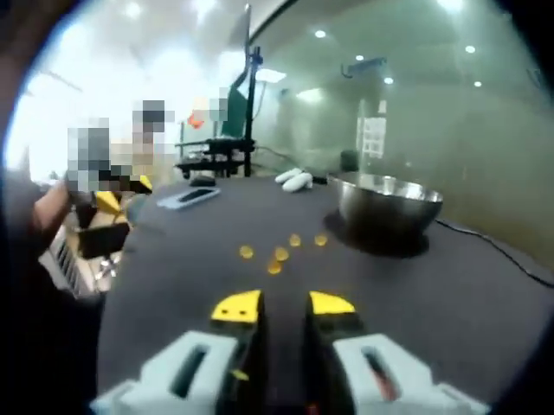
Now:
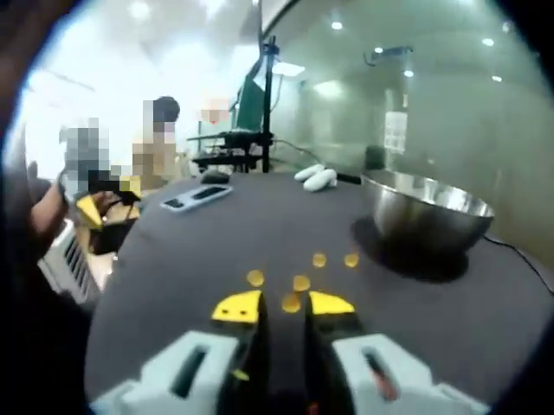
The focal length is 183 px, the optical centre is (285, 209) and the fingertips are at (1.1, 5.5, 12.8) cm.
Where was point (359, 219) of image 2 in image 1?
[330, 213]
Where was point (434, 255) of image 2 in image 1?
[397, 239]
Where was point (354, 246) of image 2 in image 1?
[325, 234]
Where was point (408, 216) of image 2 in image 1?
[368, 206]
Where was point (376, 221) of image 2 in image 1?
[341, 212]
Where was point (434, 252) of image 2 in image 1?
[397, 236]
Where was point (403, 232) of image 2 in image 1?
[367, 219]
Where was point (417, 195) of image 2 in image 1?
[377, 189]
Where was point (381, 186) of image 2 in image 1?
[342, 182]
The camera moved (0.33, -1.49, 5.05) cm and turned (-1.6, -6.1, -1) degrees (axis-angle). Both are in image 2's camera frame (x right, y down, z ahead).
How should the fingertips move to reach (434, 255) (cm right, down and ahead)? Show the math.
In image 1: (397, 239)
Lens distortion: too large to triangulate
Estimated depth: about 13.9 cm
Right of the camera: about 15.7 cm
Down from the camera: about 4.9 cm
From the fingertips = (right, down, depth) - fingertips = (15.7, 4.9, 13.9) - (1.1, 5.5, 12.8) = (14.6, -0.6, 1.1) cm
Would the fingertips close on that exact spot? no
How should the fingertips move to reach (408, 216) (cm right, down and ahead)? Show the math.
In image 1: (368, 206)
Lens distortion: too large to triangulate
Estimated depth: about 14.4 cm
Right of the camera: about 11.6 cm
Down from the camera: about 0.7 cm
From the fingertips = (right, down, depth) - fingertips = (11.6, 0.7, 14.4) - (1.1, 5.5, 12.8) = (10.5, -4.8, 1.6) cm
Would the fingertips close on that exact spot? no
